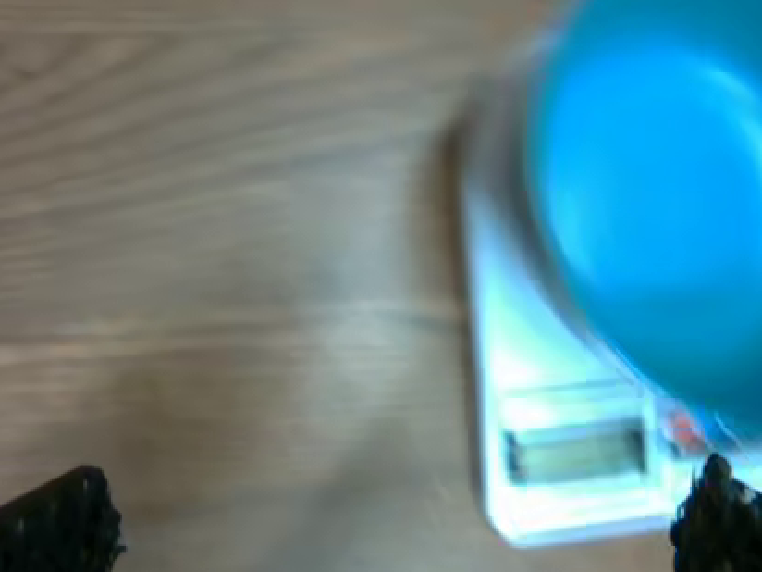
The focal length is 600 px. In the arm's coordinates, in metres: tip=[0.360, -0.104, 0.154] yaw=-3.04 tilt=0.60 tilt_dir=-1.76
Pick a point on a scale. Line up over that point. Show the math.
Scale: at (596, 447)
Going straight down, the gripper lands at: (334, 410)
Gap right in the image ≈ 0.110 m
Gap up in the image ≈ -0.015 m
Image right, in the arm's axes = (cos(yaw), sin(yaw)) = (cos(-3.04), sin(-3.04)) = (-0.995, -0.101)
Image up, in the arm's axes = (-sin(yaw), cos(yaw)) = (0.101, -0.995)
Move = gap right * image right + gap up * image up = 0.110 * (-0.995, -0.101) + (-0.015) * (0.101, -0.995) = (-0.111, 0.004) m
Goal = tip + move = (0.360, -0.104) + (-0.111, 0.004) = (0.249, -0.100) m
Length of the move = sqrt((-0.111)^2 + 0.004^2) = 0.111 m
Lined up to begin with (within 0.02 m)? 0.111 >= 0.02, so no
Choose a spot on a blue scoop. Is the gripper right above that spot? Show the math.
Blue scoop: at (761, 149)
Going straight down, the gripper lands at: (334, 410)
Gap right in the image ≈ 0.173 m
Gap up in the image ≈ 0.109 m
Image right, in the arm's axes = (cos(yaw), sin(yaw)) = (cos(-3.04), sin(-3.04)) = (-0.995, -0.101)
Image up, in the arm's axes = (-sin(yaw), cos(yaw)) = (0.101, -0.995)
Move = gap right * image right + gap up * image up = 0.173 * (-0.995, -0.101) + 0.109 * (0.101, -0.995) = (-0.161, -0.126) m
Goal = tip + move = (0.360, -0.104) + (-0.161, -0.126) = (0.199, -0.230) m
Length of the move = sqrt((-0.161)^2 + (-0.126)^2) = 0.204 m
Lined up (within 0.02 m)? 0.204 >= 0.02, so no
